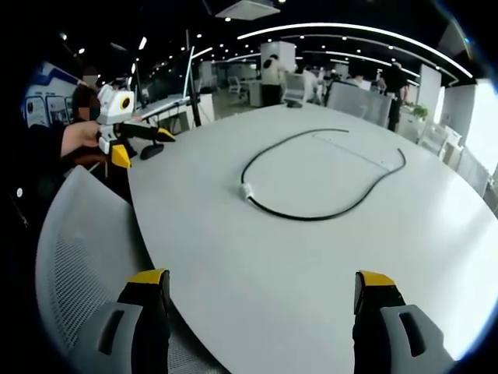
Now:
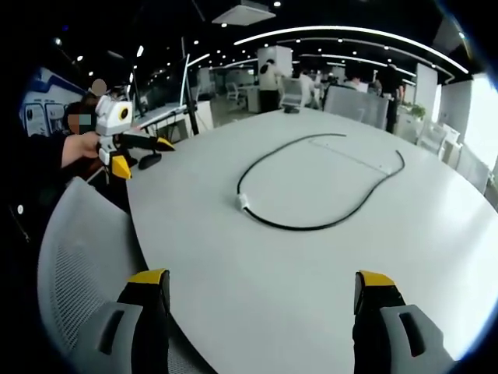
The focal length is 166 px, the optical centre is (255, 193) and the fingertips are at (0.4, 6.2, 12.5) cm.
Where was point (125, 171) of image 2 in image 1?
[125, 160]
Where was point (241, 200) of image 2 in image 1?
[245, 189]
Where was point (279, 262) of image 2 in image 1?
[283, 252]
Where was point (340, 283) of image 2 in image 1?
[342, 275]
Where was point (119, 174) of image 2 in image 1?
[118, 163]
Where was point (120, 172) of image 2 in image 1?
[119, 161]
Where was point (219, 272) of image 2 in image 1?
[223, 261]
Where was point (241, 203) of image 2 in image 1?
[245, 193]
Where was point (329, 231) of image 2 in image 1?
[332, 223]
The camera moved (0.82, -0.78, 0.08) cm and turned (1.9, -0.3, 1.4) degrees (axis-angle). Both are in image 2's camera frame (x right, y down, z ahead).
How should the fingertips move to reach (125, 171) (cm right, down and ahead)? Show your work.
In image 1: (125, 160)
Lens distortion: too large to triangulate
Depth by eye ≈ 18.4 cm
Right of the camera ≈ -18.7 cm
Down from the camera ≈ -3.3 cm
Offset = (right, down, depth) - fingertips = (-18.7, -3.3, 18.4) - (0.4, 6.2, 12.5) = (-19.1, -9.5, 5.9) cm
Between the fingers? no
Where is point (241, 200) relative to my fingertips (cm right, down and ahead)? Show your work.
In image 1: (245, 189)
Lens distortion: small
With the camera's turn undone = (245, 189) rotated by (-1.9, 0.3, -1.4) degrees = (246, 195)
Parallax in x = 246 - 241 = 5 px, too small to triangulate
Depth by eye ≈ 31.0 cm
Right of the camera = (x - centre x) * depth / focal length = (241 - 255) * 31.0 / 166 = -2.6 cm
Down from the camera = (y - centre y) * depth / focal length = (200 - 193) * 31.0 / 166 = 1.3 cm
Offset = (right, down, depth) - fingertips = (-2.6, 1.3, 31.0) - (0.4, 6.2, 12.5) = (-3.0, -4.9, 18.5) cm
Between the fingers? no
